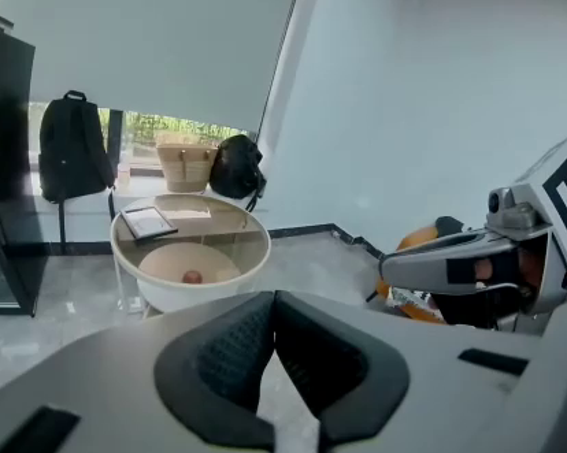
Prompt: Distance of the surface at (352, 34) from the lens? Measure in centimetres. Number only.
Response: 113.2

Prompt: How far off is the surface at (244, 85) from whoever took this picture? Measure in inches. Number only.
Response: 46.5

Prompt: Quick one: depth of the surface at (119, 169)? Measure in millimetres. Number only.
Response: 936

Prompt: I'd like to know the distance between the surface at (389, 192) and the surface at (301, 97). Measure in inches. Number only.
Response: 48.5

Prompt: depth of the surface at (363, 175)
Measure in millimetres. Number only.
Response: 2030

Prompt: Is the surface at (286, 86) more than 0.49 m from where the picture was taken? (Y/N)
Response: Y

